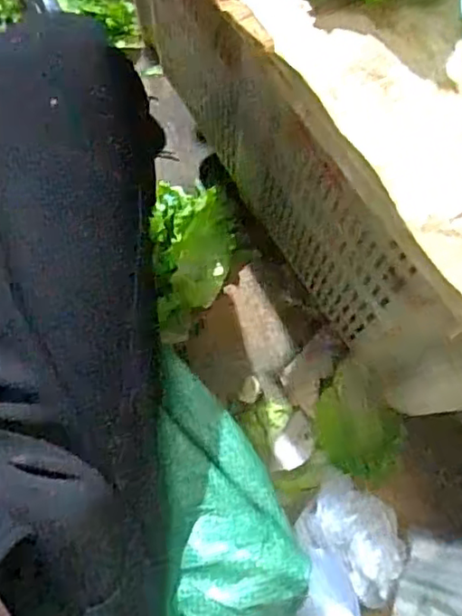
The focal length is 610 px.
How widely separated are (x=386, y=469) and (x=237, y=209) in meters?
0.379

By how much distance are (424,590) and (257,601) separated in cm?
41.8

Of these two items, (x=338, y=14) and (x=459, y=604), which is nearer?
(x=338, y=14)

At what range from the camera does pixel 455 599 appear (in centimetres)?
75.3

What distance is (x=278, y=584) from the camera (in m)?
0.419

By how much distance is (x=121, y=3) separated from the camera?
3.064 ft

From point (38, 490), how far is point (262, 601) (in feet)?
0.545

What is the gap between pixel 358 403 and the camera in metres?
0.794

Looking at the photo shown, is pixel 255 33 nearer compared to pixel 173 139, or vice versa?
pixel 255 33

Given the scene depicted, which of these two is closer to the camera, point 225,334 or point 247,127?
point 247,127

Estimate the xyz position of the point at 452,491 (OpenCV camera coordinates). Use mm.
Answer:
(265, 214, 777)

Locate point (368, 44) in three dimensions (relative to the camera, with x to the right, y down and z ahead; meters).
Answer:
(0.081, -0.155, 0.343)

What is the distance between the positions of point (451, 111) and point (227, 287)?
53.6 centimetres

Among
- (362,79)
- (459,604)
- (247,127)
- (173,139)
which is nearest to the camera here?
(362,79)

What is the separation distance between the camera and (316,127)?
369mm

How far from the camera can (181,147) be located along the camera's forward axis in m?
0.907

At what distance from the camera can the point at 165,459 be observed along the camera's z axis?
0.455 meters

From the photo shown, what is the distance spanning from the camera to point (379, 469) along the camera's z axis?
80.8cm

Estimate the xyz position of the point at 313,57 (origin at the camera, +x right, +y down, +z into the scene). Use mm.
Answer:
(48, -147, 343)

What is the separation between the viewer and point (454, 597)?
2.472ft

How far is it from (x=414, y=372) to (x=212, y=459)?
198 mm

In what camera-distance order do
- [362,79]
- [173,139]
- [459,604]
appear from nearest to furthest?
[362,79] → [459,604] → [173,139]

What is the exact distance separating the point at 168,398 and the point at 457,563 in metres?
0.475
